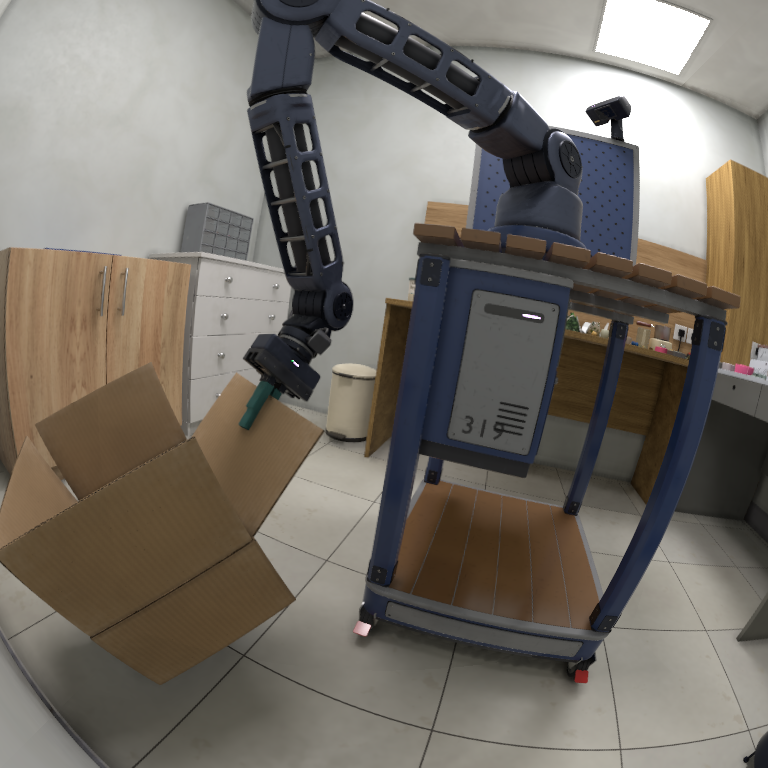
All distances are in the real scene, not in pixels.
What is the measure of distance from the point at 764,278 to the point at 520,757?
2.198 meters

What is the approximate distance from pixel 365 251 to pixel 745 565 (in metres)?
2.565

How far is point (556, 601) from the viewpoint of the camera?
63.8 centimetres

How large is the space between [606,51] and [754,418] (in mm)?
2252

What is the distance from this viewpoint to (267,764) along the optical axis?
337mm

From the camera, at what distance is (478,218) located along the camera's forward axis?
1042 millimetres

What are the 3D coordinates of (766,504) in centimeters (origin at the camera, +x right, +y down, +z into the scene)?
(202.8, 63.9, 108.5)

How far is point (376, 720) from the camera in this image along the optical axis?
0.468 metres

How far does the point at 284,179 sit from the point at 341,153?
1.968 metres

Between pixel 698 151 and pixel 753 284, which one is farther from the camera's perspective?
pixel 698 151

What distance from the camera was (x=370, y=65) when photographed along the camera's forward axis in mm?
435

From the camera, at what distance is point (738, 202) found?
1.056 meters

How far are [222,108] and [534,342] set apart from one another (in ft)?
7.345

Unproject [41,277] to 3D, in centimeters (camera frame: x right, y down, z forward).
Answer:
(-104.0, -32.3, 72.6)

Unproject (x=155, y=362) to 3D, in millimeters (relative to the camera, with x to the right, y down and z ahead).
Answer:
(-925, -87, 1277)

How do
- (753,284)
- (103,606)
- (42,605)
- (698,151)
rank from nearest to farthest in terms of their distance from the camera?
(103,606) < (42,605) < (753,284) < (698,151)

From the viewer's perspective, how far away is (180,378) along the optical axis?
56.30 inches

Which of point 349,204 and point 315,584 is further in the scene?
point 349,204

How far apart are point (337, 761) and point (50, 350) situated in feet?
4.281

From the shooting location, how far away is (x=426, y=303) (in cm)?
55.9

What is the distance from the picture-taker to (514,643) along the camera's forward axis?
22.77 inches

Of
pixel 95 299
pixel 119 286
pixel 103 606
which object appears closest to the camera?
pixel 103 606

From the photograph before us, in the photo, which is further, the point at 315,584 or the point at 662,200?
the point at 662,200
